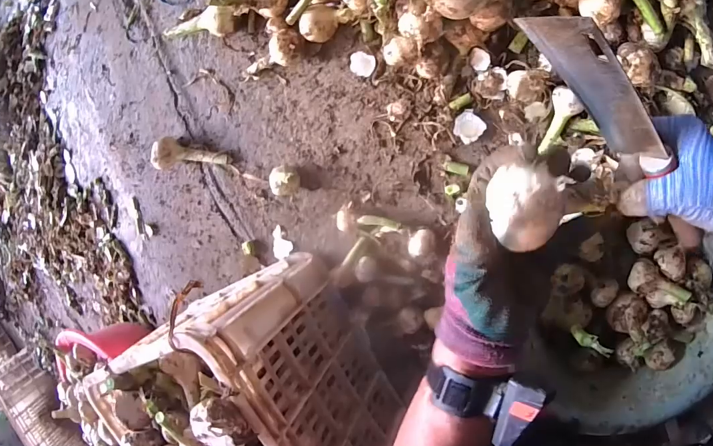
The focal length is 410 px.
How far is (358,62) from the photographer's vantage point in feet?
1.638

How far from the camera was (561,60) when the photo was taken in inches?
7.76

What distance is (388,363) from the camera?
593 mm

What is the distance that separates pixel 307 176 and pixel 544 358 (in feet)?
1.336

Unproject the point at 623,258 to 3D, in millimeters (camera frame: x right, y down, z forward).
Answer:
(328, 44, 427)

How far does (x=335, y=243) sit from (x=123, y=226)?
1.548 ft

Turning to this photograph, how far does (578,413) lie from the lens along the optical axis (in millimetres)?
419

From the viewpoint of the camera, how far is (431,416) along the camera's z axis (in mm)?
290

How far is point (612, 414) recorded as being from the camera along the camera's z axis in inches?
16.06

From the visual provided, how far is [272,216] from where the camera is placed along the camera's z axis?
61.4cm

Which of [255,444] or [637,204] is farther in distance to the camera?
[255,444]

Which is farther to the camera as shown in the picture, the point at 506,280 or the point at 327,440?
the point at 327,440

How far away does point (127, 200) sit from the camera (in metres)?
0.709

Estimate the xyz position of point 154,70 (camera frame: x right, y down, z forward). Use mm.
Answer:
(-370, -261, 622)

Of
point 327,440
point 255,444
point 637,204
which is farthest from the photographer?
point 327,440

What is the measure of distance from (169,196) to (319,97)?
0.326m

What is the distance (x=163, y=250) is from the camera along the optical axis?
2.306 ft

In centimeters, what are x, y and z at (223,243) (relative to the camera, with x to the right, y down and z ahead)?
(-22.4, 3.3, 65.4)

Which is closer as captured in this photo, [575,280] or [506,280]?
[506,280]

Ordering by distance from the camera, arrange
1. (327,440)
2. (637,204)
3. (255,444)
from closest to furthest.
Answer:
(637,204)
(255,444)
(327,440)

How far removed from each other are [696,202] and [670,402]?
36.2 cm

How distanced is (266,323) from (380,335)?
0.205m

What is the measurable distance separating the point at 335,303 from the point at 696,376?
515 millimetres
